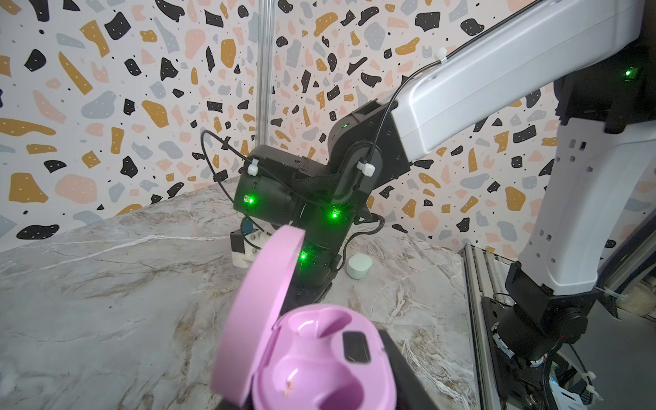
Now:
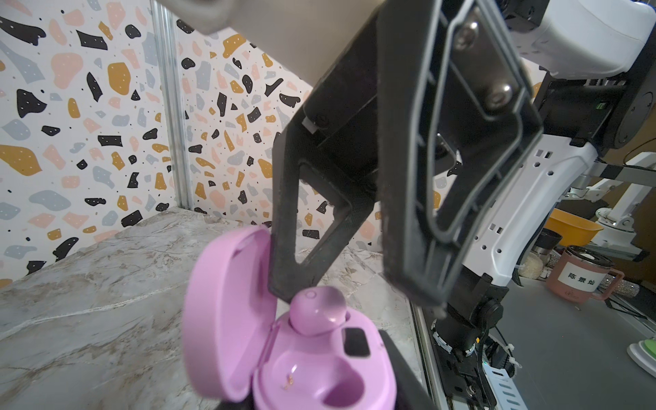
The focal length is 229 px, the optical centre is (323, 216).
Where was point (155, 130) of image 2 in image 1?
[247, 102]
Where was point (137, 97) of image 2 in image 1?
[238, 71]
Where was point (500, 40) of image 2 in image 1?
moved
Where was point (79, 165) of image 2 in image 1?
[192, 124]
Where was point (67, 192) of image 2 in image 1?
[182, 145]
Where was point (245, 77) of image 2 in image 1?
[331, 55]
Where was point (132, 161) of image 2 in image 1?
[227, 126]
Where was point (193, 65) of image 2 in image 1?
[286, 43]
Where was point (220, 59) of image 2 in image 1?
[310, 38]
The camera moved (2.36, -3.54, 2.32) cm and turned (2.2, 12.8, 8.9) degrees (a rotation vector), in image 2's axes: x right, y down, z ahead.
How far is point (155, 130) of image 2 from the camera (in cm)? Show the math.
Same point in image 1: (247, 102)
Lens distortion: small, but non-square pixels can throw off triangulation
Estimated depth ~ 64.1 cm
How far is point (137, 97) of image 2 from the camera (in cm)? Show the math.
Same point in image 1: (238, 71)
Lens distortion: small, but non-square pixels can throw off triangulation
Estimated depth ~ 57.6 cm
